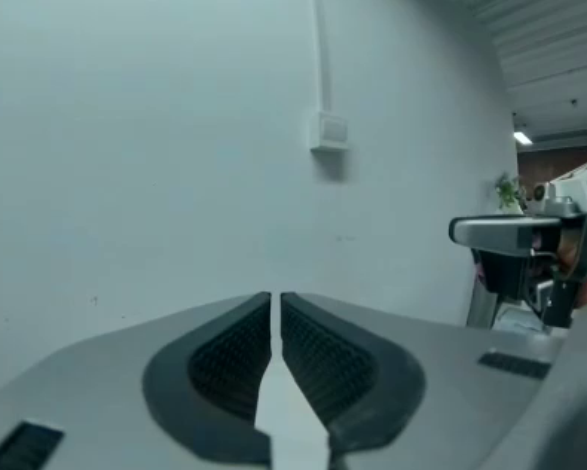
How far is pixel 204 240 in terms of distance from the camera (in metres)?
0.44

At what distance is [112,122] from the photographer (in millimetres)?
313

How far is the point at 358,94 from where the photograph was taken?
0.56 meters

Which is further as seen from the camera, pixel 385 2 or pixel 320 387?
pixel 385 2

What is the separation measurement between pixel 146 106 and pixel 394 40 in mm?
857

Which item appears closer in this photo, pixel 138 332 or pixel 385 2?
pixel 138 332

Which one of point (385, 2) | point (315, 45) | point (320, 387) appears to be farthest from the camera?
point (385, 2)

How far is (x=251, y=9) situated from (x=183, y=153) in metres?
0.42

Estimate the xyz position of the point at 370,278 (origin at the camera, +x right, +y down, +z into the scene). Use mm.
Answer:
(230, 134, 673)

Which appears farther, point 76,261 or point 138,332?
point 138,332

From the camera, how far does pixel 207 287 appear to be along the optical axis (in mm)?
462

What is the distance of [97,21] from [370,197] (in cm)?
82.6

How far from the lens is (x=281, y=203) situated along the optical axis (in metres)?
0.50

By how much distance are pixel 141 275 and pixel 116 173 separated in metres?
0.21

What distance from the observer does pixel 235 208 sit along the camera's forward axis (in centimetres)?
45.9

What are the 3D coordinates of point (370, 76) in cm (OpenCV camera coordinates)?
(25.3, -47.2, 56.8)

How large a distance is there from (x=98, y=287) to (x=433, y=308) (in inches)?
43.90

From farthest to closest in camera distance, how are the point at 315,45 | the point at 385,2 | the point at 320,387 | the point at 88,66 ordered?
the point at 385,2
the point at 315,45
the point at 88,66
the point at 320,387

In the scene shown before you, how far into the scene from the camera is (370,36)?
21.64 inches

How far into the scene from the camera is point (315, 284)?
1.912 ft

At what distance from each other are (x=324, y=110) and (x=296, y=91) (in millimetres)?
87

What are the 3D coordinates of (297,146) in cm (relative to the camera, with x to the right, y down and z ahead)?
(1.3, -20.6, 49.8)

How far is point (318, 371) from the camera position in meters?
0.09
